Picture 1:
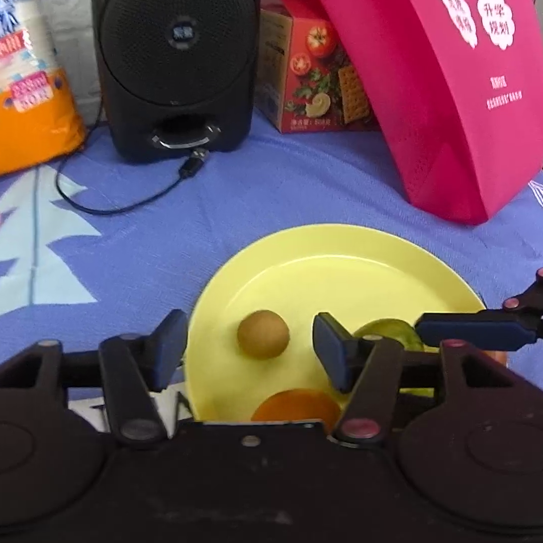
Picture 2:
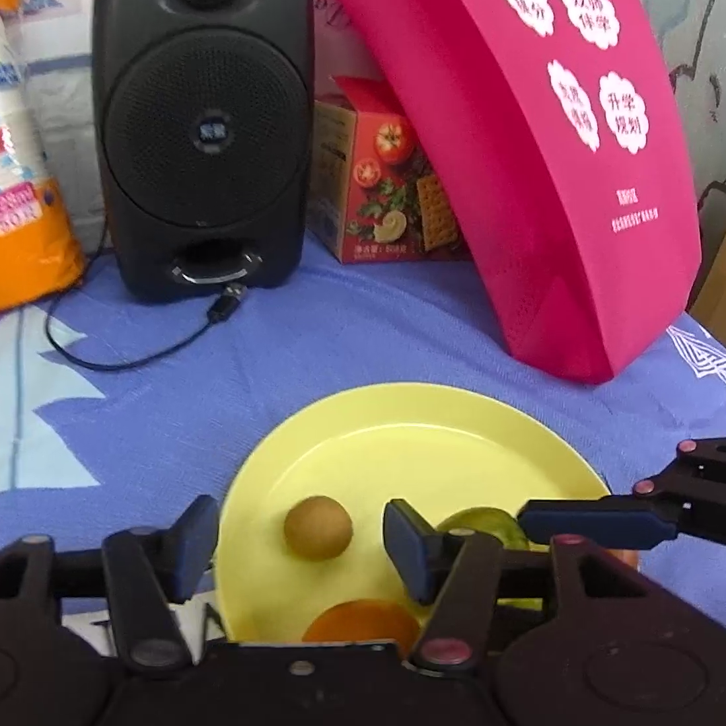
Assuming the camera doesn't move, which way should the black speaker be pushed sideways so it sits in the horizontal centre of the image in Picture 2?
right
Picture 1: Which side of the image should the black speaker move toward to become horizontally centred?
right
